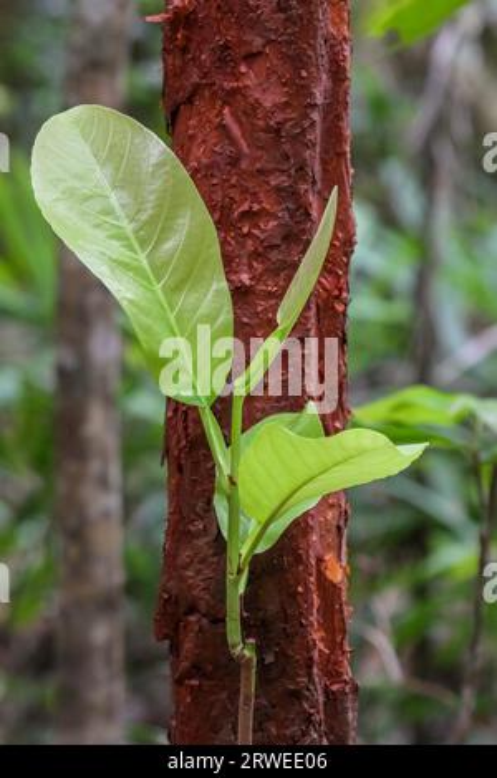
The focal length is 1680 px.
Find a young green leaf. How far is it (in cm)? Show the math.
Pixel: (141, 239)
Endpoints: (72, 110), (221, 388)
Apparent size = sqrt((221 - 72)**2 + (388 - 110)**2) = 315 px
Physical size ~ 15.1 cm
Depth = focal length * physical size / apparent size = 1680 * 15.1 / 315 = 80.5 cm
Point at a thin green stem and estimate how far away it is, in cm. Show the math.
Pixel: (239, 586)
Endpoints: (236, 394), (246, 742)
Apparent size = sqrt((246 - 236)**2 + (742 - 394)**2) = 348 px
Physical size ~ 16.5 cm
Depth = focal length * physical size / apparent size = 1680 * 16.5 / 348 = 79.7 cm
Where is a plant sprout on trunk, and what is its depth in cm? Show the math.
Pixel: (171, 325)
Endpoints: (86, 106), (250, 737)
Apparent size = sqrt((250 - 86)**2 + (737 - 106)**2) = 652 px
Physical size ~ 30.9 cm
Depth = focal length * physical size / apparent size = 1680 * 30.9 / 652 = 79.6 cm
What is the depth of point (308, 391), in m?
0.866
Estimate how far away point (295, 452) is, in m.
0.753
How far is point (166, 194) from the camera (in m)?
0.804
